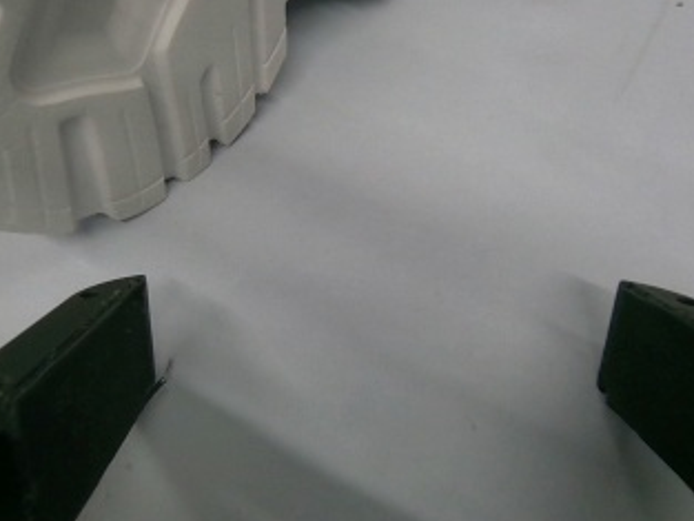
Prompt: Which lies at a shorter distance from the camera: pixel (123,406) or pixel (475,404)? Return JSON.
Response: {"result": "pixel (123,406)"}

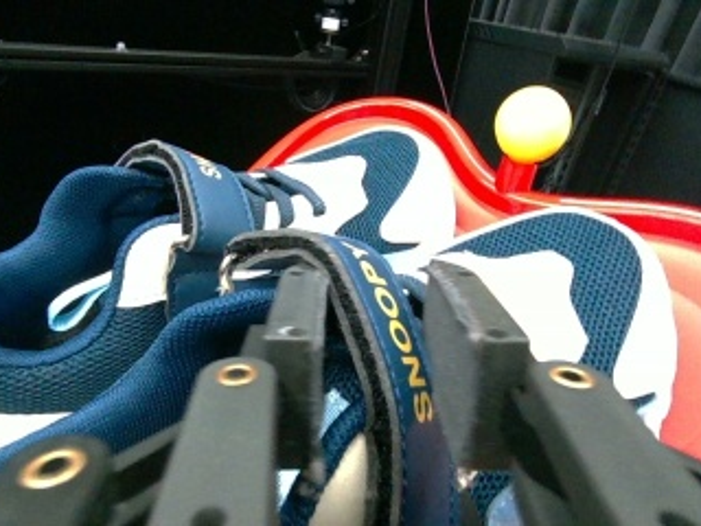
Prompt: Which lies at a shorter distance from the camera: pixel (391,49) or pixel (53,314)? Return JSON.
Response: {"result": "pixel (53,314)"}

